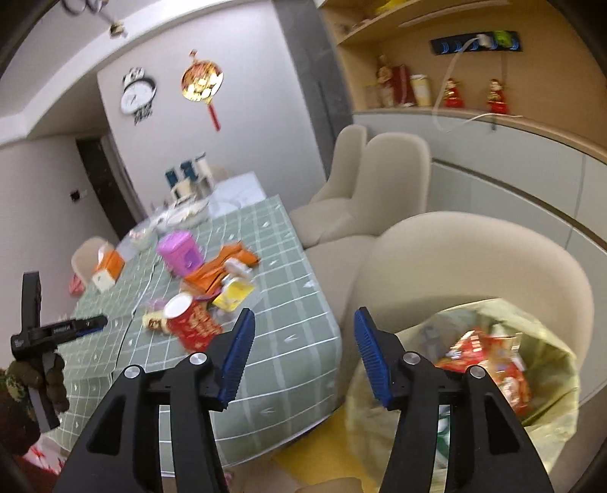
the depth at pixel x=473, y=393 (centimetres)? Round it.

It's 5 cm away.

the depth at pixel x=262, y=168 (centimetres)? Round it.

It's 207 cm away.

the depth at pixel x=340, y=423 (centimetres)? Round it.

It's 35 cm away.

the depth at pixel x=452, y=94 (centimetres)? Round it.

It's 69 cm away.

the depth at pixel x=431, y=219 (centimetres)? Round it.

It's 26 cm away.

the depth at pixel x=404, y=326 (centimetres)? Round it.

It's 28 cm away.

